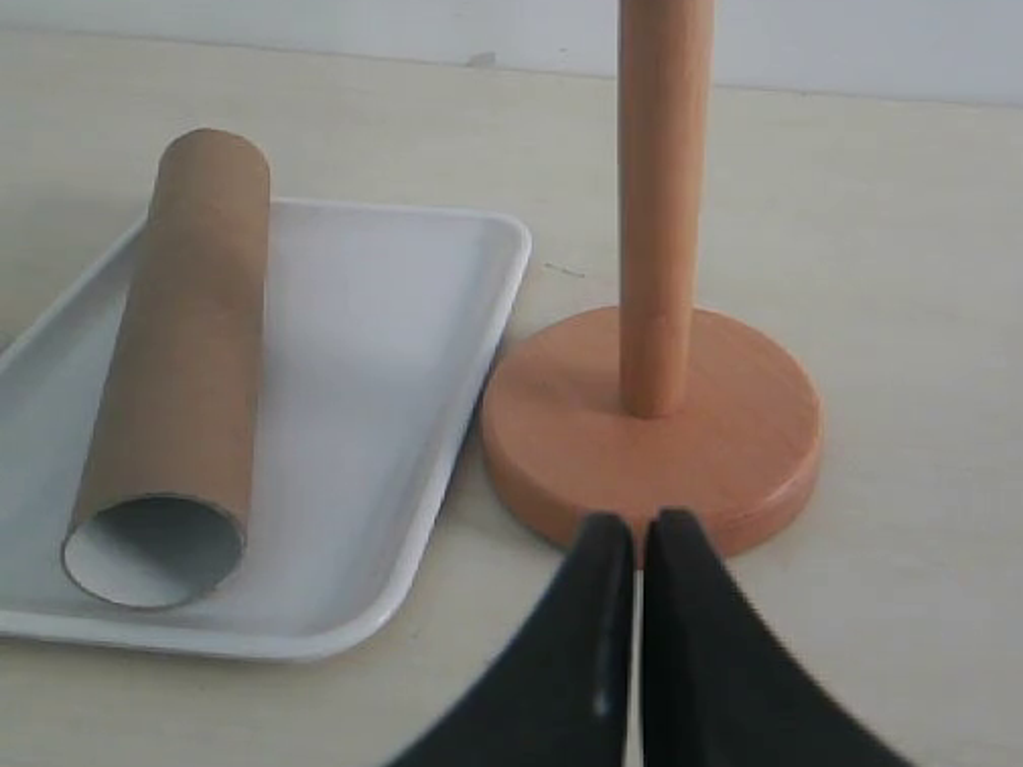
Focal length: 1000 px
How far is the tray at (388, 382) located from the tube at (173, 362)? Round it.
Answer: A straight line from the tray to the tube would be 9 centimeters long.
How wide should I open the fingers to get around the tube? Round it.
Answer: The estimated width of the tube is 5 centimeters.
Do you think the tube or the tray is closer to the camera?
Answer: Comparing the tube with the tray, the nearer to the camera is the tube.
